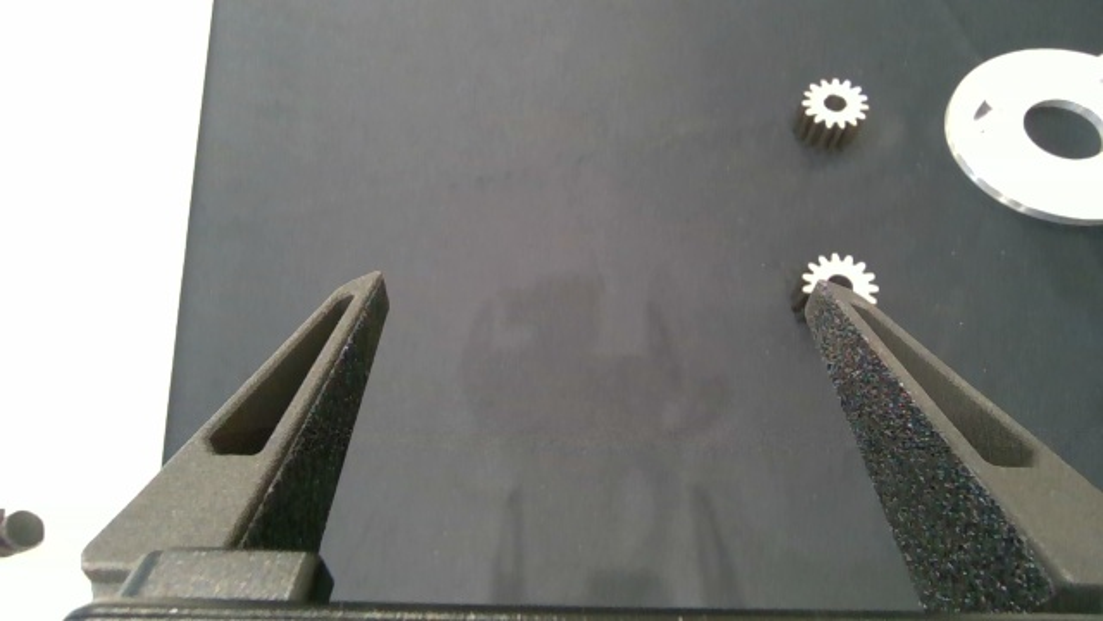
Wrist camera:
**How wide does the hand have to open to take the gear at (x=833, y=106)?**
about 1.6in

